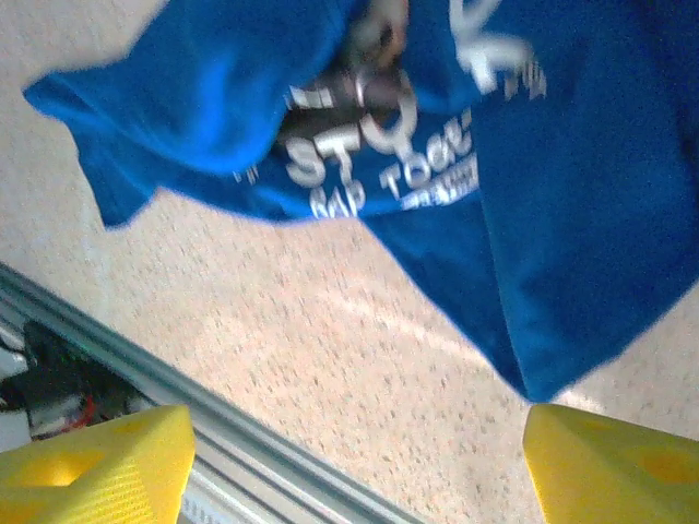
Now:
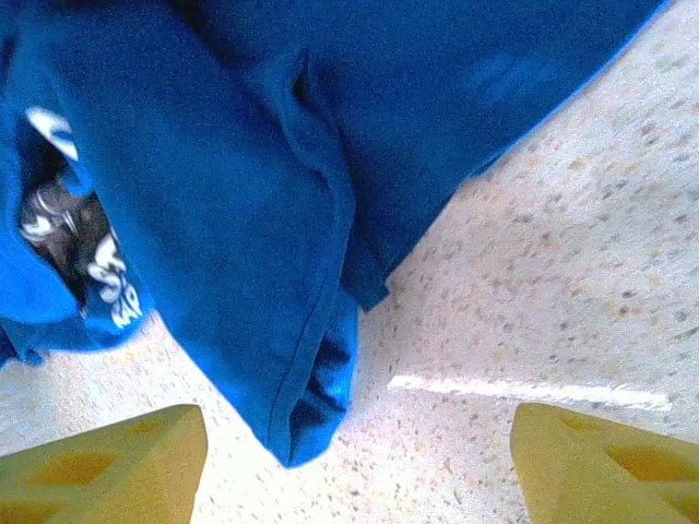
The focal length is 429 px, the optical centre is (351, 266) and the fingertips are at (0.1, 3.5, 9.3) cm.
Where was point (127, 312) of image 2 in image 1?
[337, 207]
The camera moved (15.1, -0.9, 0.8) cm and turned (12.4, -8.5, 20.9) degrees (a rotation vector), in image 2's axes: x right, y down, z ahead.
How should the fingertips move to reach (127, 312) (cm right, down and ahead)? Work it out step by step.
Same point in image 1: (337, 207)
Lens distortion: small
Without the rotation = (337, 207) rotated by (-12.4, 8.5, -20.9) degrees = (396, 296)
Disparity in x = 396 − 127 = 269 px
Pixels from centre = 396 − 351 = 45 px
Depth = (focal length × move right − pixels from centre × move ahead) ÷ disparity = (429 × 15.1 − 45 × 0.8) ÷ 269 = (6477.9 − 36) ÷ 269 = 6441.9 ÷ 269 = 23.9 cm
Right of the camera = (x − centre x) × depth ÷ focal length = (127 − 351) × 23.9 ÷ 429 = -12.5 cm
Down from the camera = (y − centre y) × depth ÷ focal length = (312 − 266) × 23.9 ÷ 429 = 2.6 cm
Offset = (right, down, depth) − fingertips = (-12.5, 2.6, 23.9) − (0.1, 3.5, 9.3) = (-12.6, -0.9, 14.6) cm
If I closed now, would that point be between the fingertips? no
